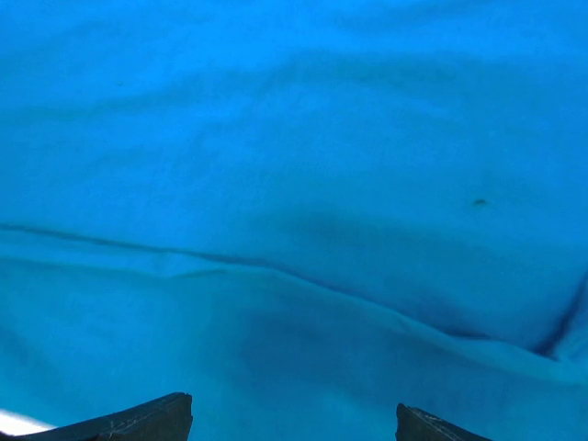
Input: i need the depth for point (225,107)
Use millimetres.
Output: ~167 millimeters.
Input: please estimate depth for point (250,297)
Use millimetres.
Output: ~185 millimeters.
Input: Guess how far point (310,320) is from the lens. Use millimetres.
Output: ~187 millimeters.
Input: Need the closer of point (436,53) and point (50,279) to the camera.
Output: Point (436,53).
